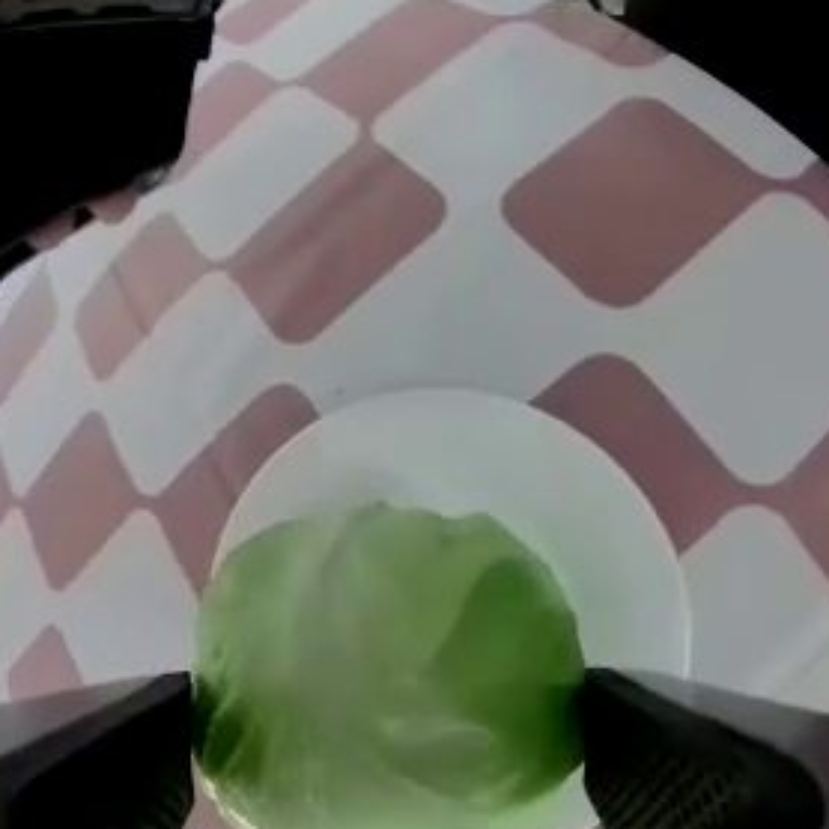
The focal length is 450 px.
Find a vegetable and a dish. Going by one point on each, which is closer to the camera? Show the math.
Vegetable: at (389, 690), depth ~ 7.5 cm
Dish: at (636, 526), depth ~ 12.4 cm
Compare the depths: 7.5 < 12.4
Answer: vegetable
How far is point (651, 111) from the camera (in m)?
0.135
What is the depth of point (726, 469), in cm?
11.8
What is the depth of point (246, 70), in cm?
20.5
